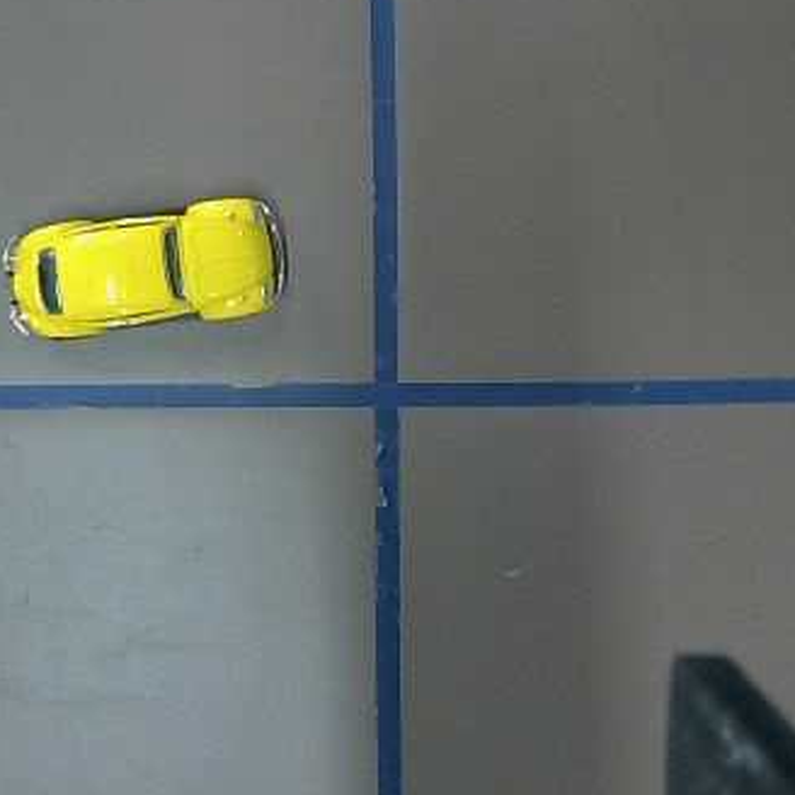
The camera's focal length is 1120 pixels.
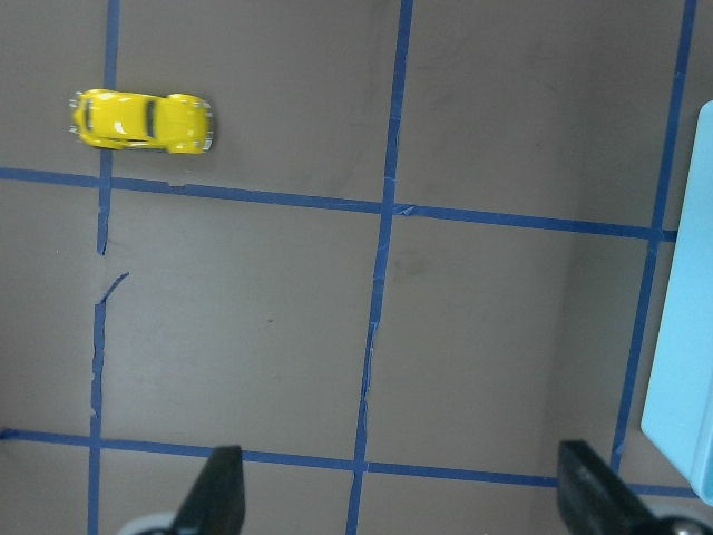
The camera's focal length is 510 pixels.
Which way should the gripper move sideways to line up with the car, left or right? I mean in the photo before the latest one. Left.
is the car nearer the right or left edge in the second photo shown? Left.
